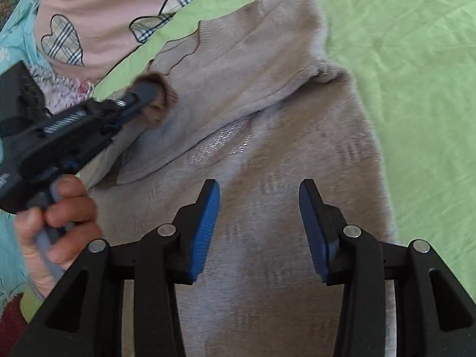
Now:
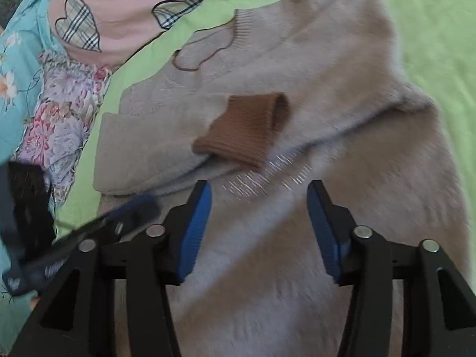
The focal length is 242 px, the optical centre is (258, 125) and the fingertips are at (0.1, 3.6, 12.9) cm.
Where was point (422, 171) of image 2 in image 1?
[335, 123]
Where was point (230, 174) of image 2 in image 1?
[191, 149]
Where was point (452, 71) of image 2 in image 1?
[369, 47]
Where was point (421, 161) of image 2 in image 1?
[333, 115]
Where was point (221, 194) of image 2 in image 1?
[184, 167]
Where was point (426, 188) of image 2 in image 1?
[338, 135]
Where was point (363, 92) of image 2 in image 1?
[291, 72]
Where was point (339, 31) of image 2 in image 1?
[280, 30]
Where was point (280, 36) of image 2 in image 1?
[234, 40]
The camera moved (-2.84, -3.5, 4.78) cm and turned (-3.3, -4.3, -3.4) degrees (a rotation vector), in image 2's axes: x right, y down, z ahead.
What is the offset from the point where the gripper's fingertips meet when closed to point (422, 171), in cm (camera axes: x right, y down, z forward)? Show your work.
In image 1: (335, 123)
Lens distortion: too large to triangulate
Depth by eye ≈ 11.8 cm
Right of the camera ≈ 9.8 cm
Down from the camera ≈ 2.8 cm
Offset = (right, down, depth) - fingertips = (9.8, 2.8, 11.8) - (0.1, 3.6, 12.9) = (9.7, -0.8, -1.1) cm
Between the fingers? no
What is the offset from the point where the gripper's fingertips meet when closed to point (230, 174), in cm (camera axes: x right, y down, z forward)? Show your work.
In image 1: (191, 149)
Lens distortion: small
With the camera's turn undone = (191, 149) rotated by (3.3, 4.3, 3.4) degrees = (210, 131)
Parallax in y = 131 - 174 = -43 px
Pixels from centre = 131 - 125 = 6 px
Depth = (focal length · move down - pixels from centre · move ahead) / parallax = (242 · (-3.5) - 6 · 4.78) / (-43) = (-847 - 28.68) / (-43) = -875.68 / (-43) = 20.4 cm
Right of the camera ≈ -2.5 cm
Down from the camera ≈ 4.2 cm
Offset = (right, down, depth) - fingertips = (-2.5, 4.2, 20.4) - (0.1, 3.6, 12.9) = (-2.6, 0.6, 7.5) cm
Between the fingers? no
